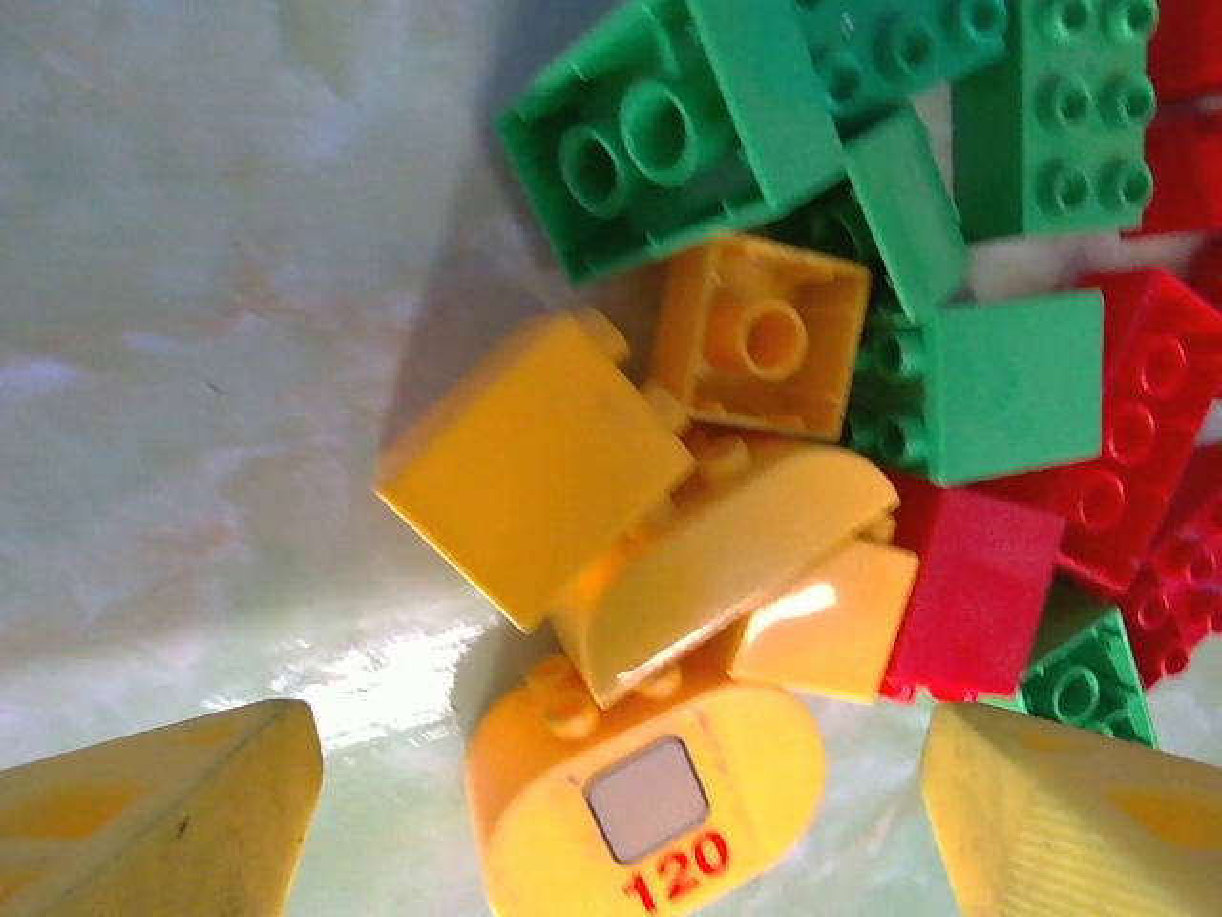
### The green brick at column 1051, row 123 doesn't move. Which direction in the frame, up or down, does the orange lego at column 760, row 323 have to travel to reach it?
up

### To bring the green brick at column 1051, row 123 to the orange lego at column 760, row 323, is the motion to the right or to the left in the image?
left

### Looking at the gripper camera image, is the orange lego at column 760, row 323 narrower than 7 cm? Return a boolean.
true

